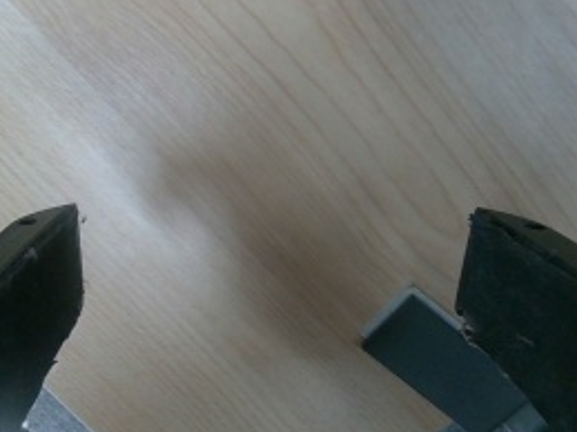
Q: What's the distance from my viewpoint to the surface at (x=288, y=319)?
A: It's 5.5 in away.
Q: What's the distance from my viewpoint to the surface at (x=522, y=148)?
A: It's 5.1 in away.
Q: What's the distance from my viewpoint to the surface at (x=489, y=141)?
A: It's 5.1 in away.
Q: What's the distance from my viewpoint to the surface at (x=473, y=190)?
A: It's 5.2 in away.
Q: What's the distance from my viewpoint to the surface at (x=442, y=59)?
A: It's 4.9 in away.
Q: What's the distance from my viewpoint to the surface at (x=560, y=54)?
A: It's 4.9 in away.
